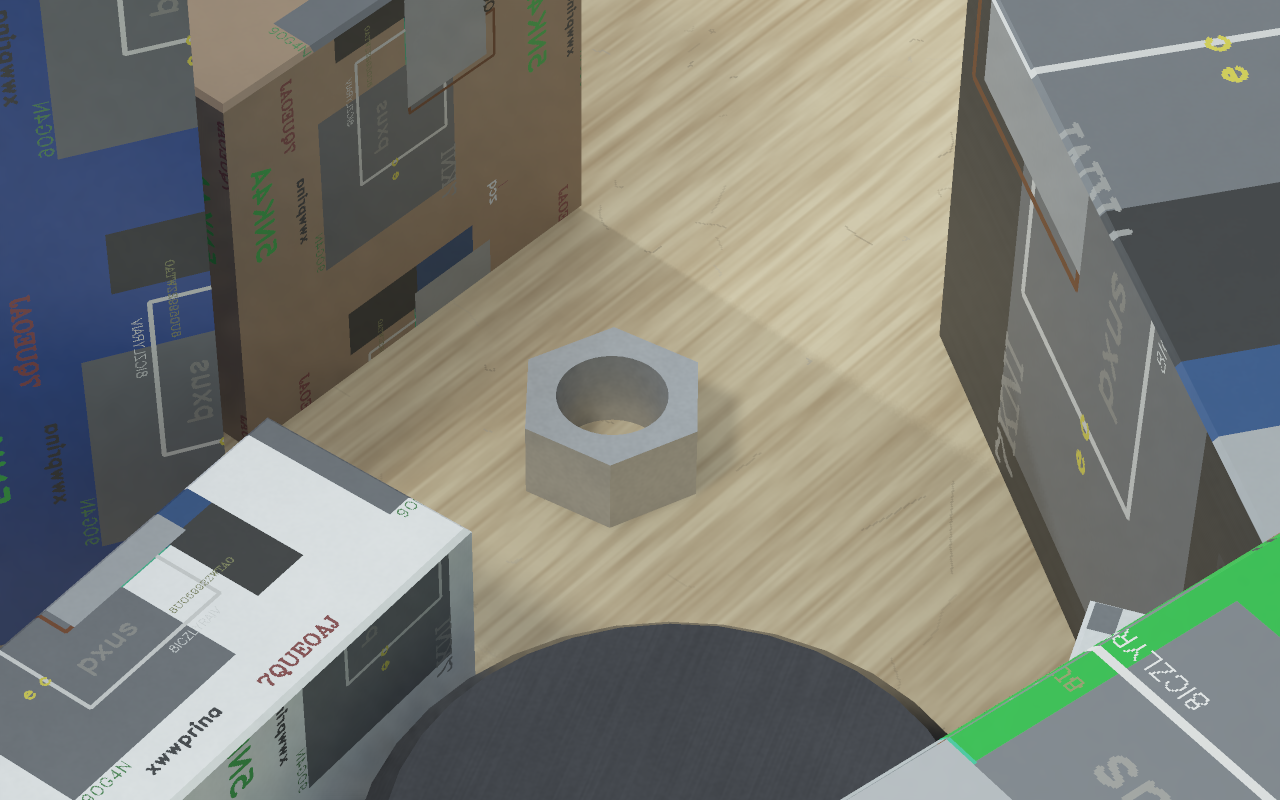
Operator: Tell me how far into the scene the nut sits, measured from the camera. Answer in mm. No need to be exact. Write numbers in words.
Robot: Six hundred forty-two millimetres
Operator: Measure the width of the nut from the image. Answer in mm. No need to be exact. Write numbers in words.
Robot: Twenty-six millimetres
